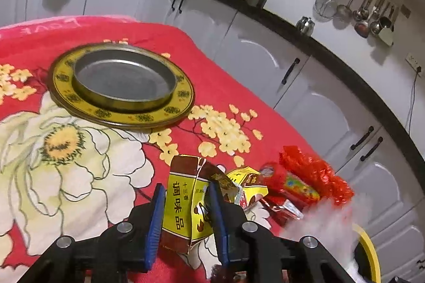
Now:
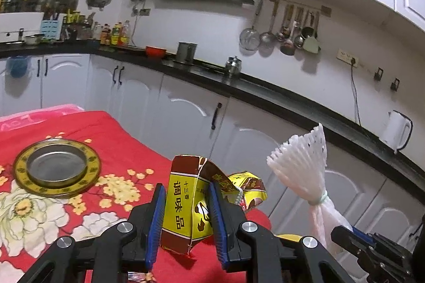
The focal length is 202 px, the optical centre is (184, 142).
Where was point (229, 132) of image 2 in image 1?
[300, 92]
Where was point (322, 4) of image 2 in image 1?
[403, 3]
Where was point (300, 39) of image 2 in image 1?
[377, 26]
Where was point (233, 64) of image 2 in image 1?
[306, 24]
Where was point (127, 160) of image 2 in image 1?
[224, 92]
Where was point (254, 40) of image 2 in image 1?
[330, 8]
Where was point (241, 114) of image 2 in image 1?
[318, 78]
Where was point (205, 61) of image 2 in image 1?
[274, 14]
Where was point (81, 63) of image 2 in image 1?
out of view
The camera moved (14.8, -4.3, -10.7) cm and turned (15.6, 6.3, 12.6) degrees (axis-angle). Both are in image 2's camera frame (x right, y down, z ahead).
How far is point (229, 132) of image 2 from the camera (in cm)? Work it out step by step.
Match in image 1: (300, 92)
Lens distortion: too large to triangulate
Estimated depth ≈ 87.1 cm
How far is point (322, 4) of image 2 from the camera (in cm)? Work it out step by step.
Match in image 1: (403, 3)
Lens distortion: too large to triangulate
Estimated depth ≈ 82.8 cm
